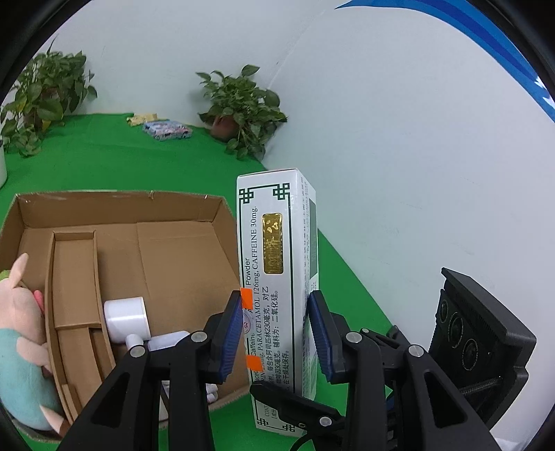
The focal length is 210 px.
**How far away from the viewer does the white roll at x=127, y=319 sit (cm)?**
around 22.6 cm

**In terms of distance to the camera, which is greater: the tall white medicine box at x=274, y=260 or the small colourful packet at x=167, y=130?**
the small colourful packet

**Is the open cardboard box at x=121, y=194 further away from the camera than the white wall at x=416, y=156?**
no

**Can you tell if the spot at pixel x=253, y=310 is closer to the camera than the spot at pixel x=402, y=266?**
yes

**Find the depth of the spot at pixel x=358, y=203. I need it in cm.**
around 75.4 cm

**Kindly provide the distance between the tall white medicine box at x=274, y=260 and the white wall at x=416, y=156. I need it in cm.**
around 73.0 cm

**Which has the larger depth value, the spot at pixel x=354, y=224 or the spot at pixel x=244, y=77?**
the spot at pixel x=244, y=77

**The spot at pixel x=404, y=248 closer than 30 cm to the lens?**
no

